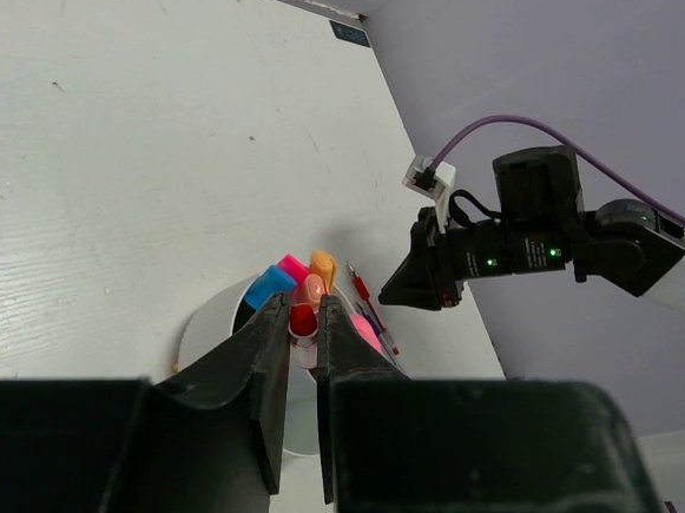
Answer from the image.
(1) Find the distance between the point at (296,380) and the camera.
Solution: Around 33.5 centimeters
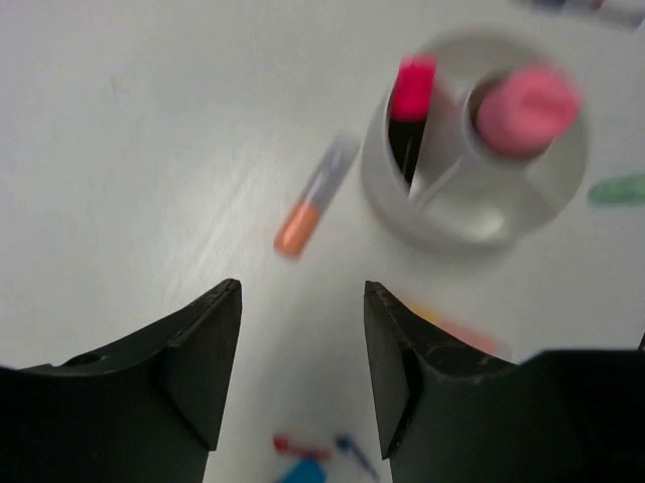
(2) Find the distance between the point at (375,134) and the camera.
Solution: Around 27.7 centimeters
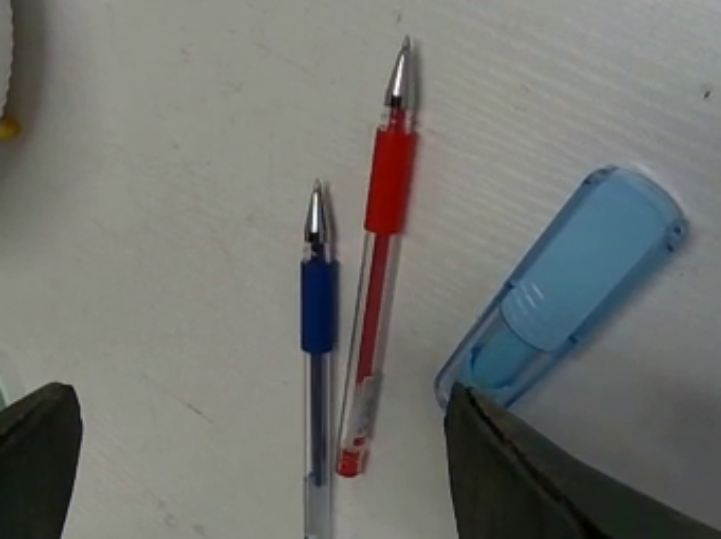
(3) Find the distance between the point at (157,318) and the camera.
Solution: Around 30.4 centimeters
